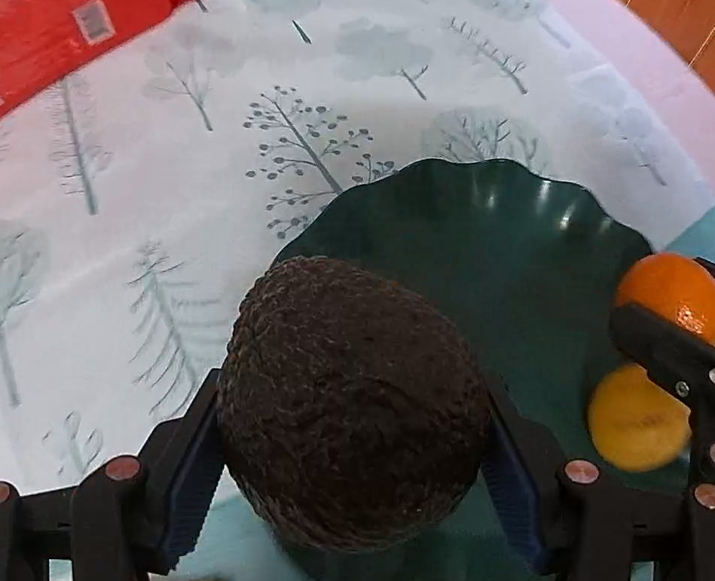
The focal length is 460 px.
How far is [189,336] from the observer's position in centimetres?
22.6

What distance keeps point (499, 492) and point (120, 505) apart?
7.6 cm

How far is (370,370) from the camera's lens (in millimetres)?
85

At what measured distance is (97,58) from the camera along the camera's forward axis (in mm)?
295

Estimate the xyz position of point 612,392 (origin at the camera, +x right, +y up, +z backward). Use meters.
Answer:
(0.116, -0.047, -0.184)

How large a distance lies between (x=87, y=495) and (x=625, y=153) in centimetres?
35.0

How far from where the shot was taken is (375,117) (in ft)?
0.915

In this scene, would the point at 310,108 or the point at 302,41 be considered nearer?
the point at 310,108

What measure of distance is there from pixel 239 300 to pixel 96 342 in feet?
0.277

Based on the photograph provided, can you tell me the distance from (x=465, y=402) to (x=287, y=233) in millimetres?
173

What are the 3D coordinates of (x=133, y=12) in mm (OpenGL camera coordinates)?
(-173, 212, -279)

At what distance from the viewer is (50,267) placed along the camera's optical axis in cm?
23.4

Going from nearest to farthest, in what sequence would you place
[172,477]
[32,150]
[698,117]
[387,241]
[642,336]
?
[172,477], [642,336], [387,241], [32,150], [698,117]

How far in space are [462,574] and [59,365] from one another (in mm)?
231

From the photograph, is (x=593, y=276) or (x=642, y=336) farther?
(x=593, y=276)

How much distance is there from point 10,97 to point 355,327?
1.171 ft

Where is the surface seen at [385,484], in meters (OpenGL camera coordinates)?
(0.006, -0.038, -0.086)

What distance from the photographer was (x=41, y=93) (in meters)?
0.283

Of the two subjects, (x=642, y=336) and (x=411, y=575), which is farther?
(x=411, y=575)

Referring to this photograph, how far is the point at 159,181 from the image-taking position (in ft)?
0.843

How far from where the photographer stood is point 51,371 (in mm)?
213

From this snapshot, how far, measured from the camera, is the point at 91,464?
199 mm

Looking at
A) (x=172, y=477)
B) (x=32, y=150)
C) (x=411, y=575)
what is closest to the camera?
(x=172, y=477)
